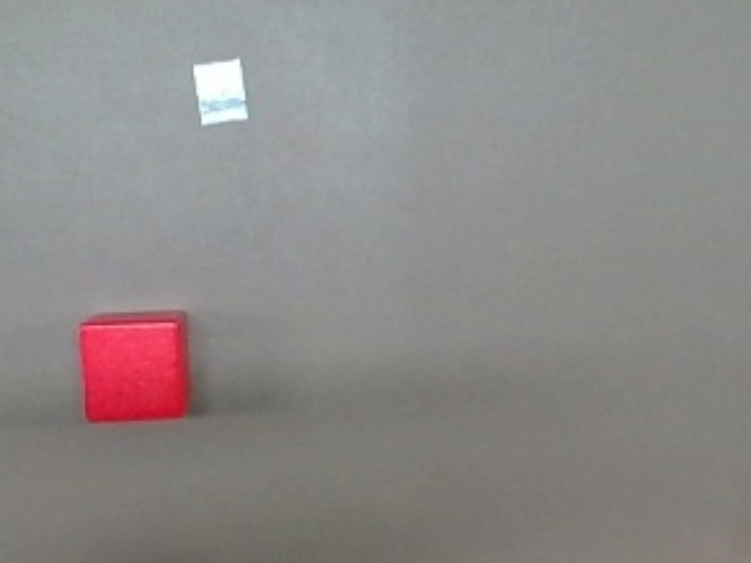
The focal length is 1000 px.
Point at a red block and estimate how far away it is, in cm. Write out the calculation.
Position in the image: (135, 355)
Endpoints: (132, 312), (137, 418)
Span in pixels = √((137 - 132)² + (418 - 312)²) = 106 px
True span ≈ 5.2 cm
Distance from the camera = focal length · true span / span in pixels = 1000 · 5.2 / 106 = 49.1 cm
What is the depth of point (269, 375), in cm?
54.2
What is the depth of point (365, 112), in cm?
51.3
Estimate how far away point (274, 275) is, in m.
0.530
